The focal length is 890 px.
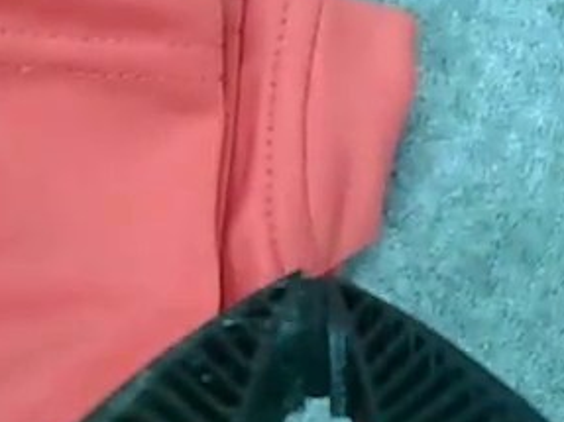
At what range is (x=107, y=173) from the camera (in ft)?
0.530

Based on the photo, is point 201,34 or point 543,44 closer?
point 201,34

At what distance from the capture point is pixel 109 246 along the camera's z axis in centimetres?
16.1

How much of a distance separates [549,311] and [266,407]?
0.109 metres

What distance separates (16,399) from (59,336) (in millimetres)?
13

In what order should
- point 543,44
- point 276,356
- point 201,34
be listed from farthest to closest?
point 543,44, point 201,34, point 276,356

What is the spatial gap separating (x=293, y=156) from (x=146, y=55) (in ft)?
0.102

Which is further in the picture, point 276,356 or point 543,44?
point 543,44

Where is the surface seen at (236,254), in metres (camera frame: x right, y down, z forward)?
(-0.008, 0.008, 0.162)

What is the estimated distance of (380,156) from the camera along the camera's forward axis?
0.170 m

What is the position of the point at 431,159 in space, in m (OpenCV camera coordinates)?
(0.032, -0.011, 0.191)

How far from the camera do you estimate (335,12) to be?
0.547 feet

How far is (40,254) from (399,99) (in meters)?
0.072

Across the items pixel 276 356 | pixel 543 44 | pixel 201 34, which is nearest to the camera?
pixel 276 356

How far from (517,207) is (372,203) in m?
0.044

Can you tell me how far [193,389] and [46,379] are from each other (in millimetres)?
63

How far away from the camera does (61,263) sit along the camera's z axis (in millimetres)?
161

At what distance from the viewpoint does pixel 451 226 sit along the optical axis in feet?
0.633

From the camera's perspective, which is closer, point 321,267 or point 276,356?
point 276,356

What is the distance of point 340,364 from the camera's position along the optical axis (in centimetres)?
12.1

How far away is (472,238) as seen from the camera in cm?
19.4

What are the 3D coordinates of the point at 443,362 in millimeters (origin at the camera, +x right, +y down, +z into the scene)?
(20, 19, 111)

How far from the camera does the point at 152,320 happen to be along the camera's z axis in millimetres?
161
